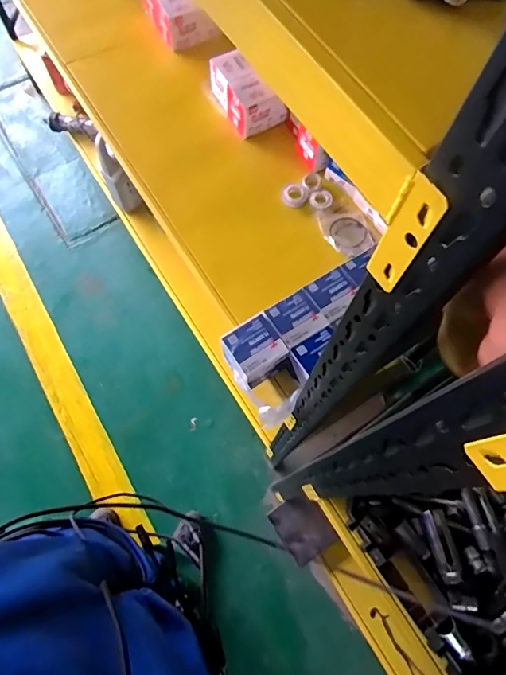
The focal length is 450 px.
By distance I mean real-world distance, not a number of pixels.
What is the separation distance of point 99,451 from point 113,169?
0.851 meters

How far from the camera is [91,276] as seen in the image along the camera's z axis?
65.14 inches

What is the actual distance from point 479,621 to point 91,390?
125.0cm

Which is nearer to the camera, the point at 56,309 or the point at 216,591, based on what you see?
the point at 216,591

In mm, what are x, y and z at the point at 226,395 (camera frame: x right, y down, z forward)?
(-89, 193, 1519)

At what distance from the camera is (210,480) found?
4.603 ft

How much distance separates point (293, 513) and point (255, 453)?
290 millimetres

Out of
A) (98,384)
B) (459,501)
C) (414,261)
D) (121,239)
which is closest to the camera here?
(414,261)

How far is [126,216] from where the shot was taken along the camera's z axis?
149.1cm

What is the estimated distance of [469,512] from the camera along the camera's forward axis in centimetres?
63.5

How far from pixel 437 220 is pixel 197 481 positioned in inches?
50.90

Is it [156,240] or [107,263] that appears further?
[107,263]

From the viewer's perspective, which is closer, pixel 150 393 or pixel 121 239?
pixel 150 393

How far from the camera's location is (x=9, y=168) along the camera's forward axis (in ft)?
5.847

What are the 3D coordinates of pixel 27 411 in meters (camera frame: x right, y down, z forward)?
(-0.778, 0.257, 1.566)

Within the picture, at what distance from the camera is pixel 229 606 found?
134.2 centimetres

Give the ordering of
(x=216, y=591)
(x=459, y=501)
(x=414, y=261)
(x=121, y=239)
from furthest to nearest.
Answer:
(x=121, y=239), (x=216, y=591), (x=459, y=501), (x=414, y=261)

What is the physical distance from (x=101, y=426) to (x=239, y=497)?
0.495 metres

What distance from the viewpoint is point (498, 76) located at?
170mm

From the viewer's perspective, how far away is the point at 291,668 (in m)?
1.256

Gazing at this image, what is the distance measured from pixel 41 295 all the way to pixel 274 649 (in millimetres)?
1361

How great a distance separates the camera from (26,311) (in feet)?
5.226

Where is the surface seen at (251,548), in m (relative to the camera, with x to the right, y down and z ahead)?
(-0.006, 0.639, 1.378)
